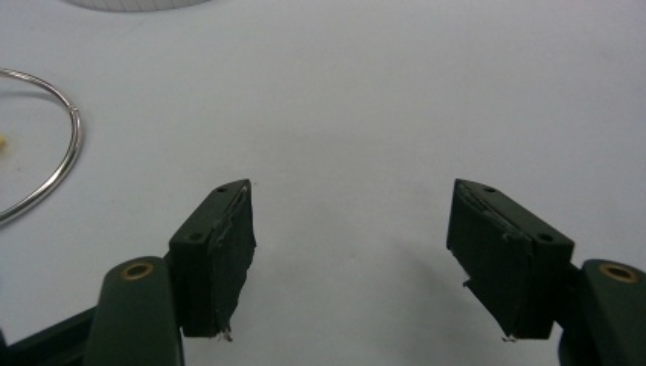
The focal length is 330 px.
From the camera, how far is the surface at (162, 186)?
~13 centimeters

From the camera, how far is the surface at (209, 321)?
~7 centimeters

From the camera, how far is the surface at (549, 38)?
~20 centimeters

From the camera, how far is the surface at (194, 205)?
~13 centimeters

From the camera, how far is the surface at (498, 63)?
~19 centimeters

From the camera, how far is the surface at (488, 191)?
~9 centimeters

